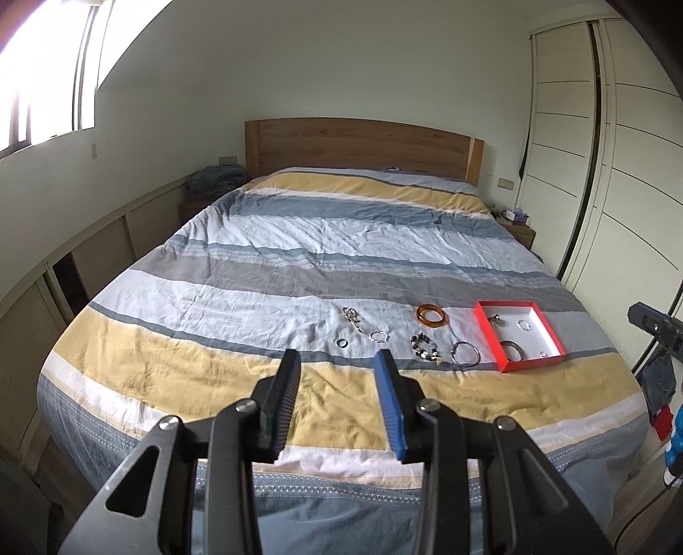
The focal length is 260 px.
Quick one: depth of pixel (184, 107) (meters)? 1.36 m.
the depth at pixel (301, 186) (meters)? 1.50 m.
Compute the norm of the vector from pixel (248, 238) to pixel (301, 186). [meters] 0.73 m.
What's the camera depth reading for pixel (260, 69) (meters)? 1.44 m.
